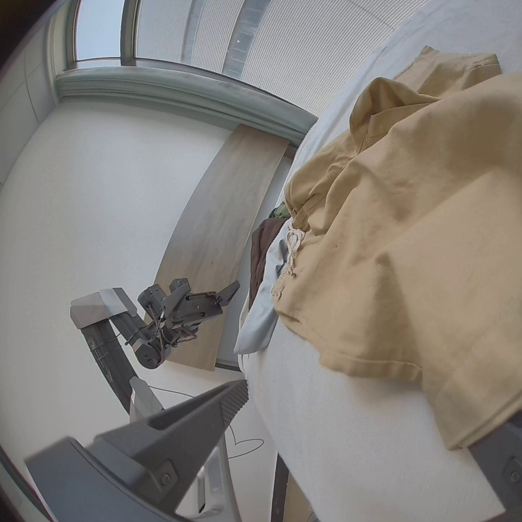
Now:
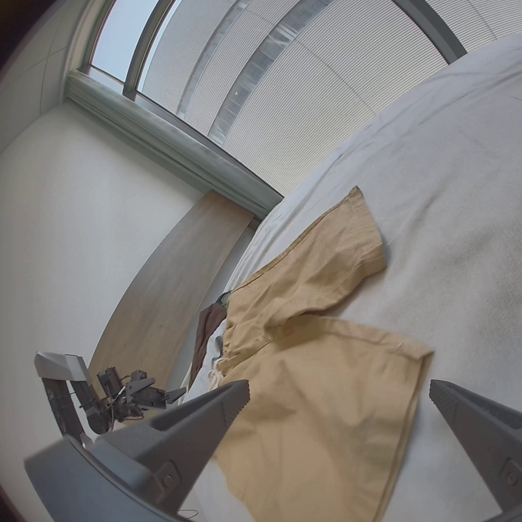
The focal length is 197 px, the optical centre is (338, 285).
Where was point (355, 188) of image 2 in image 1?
[426, 47]
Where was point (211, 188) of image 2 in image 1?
[240, 122]
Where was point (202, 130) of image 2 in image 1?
[215, 70]
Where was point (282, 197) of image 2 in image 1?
[317, 116]
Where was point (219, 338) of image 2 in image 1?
[282, 242]
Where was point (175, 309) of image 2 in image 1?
[224, 244]
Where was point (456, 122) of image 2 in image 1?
out of view
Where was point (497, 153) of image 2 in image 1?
out of view
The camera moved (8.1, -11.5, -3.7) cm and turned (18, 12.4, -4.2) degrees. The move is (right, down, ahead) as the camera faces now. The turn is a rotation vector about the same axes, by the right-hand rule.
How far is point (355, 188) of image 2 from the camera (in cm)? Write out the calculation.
Same point in image 1: (426, 47)
Lens distortion: too large to triangulate
Depth: about 34.2 cm
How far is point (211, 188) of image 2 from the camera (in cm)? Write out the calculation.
Same point in image 1: (240, 122)
Lens distortion: too large to triangulate
Depth: about 119.1 cm
